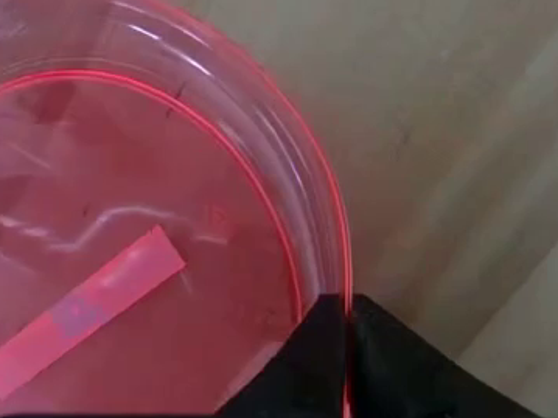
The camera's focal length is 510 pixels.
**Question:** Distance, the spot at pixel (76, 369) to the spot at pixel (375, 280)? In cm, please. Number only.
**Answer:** 8.0

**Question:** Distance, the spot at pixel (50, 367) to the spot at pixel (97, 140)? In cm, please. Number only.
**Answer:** 6.0

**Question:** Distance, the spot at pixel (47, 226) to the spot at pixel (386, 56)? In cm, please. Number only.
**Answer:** 9.1

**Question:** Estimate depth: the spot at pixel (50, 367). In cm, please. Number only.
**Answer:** 13.1

